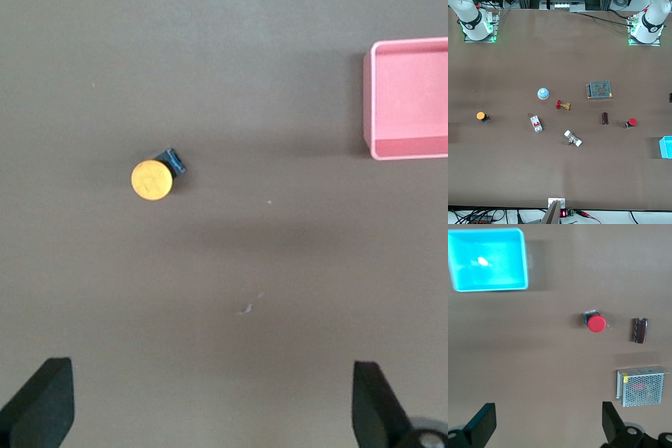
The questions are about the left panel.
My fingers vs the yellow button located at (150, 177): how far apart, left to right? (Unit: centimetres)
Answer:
8.0 centimetres to the left
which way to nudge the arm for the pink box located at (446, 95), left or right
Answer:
right
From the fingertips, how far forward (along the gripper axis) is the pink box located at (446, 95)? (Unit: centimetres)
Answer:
around 35.6 centimetres
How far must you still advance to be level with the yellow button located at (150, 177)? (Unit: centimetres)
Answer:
around 29.8 centimetres
